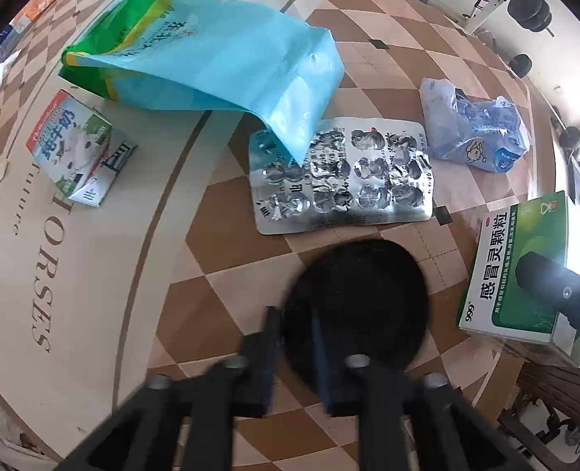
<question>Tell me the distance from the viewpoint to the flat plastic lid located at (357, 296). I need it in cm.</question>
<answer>13.3</answer>
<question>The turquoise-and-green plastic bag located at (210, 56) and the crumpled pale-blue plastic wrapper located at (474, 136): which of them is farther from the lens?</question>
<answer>crumpled pale-blue plastic wrapper</answer>
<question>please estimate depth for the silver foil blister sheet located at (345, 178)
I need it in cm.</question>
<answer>13.7</answer>
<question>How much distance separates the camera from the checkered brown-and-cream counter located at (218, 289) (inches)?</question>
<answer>5.2</answer>
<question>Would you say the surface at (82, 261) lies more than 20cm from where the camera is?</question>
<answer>No</answer>
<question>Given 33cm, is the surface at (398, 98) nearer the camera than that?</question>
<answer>Yes</answer>
